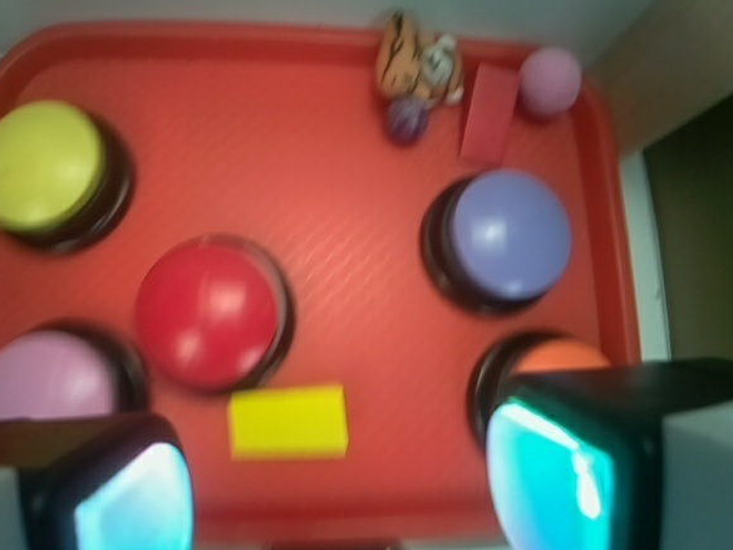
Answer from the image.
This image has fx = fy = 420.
> Next, the distance between the surface at <575, 250> and the surface at <290, 224>.
[A] 182 centimeters [B] 40 centimeters [C] 85 centimeters [D] 19 centimeters
D
> Determine whether the surface at <645, 103> is positioned at a distance of less than 14 centimeters from the camera.
[A] Yes [B] No
B
> Determine whether the surface at <476, 49> or the surface at <397, 453> is closer to the camera.
[A] the surface at <397, 453> [B] the surface at <476, 49>
A
> Is the surface at <308, 447> located more distant from the camera compared to the surface at <575, 250>?
[A] Yes [B] No
B
